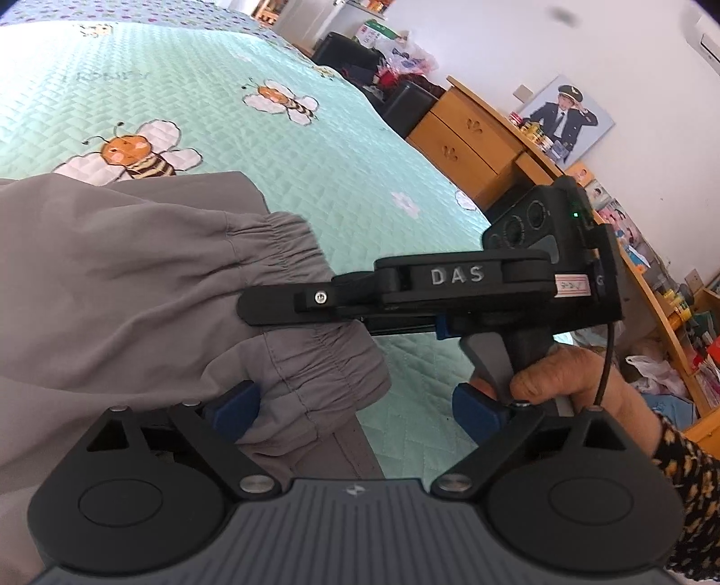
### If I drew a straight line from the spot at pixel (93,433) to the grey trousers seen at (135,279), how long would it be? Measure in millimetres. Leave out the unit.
81

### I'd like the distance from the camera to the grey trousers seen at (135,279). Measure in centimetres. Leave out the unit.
13

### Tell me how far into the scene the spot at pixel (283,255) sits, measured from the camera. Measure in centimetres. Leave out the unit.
17

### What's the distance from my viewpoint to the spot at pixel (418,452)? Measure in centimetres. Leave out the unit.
19

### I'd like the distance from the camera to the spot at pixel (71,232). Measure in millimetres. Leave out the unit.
114

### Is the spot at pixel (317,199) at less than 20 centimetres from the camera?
nope

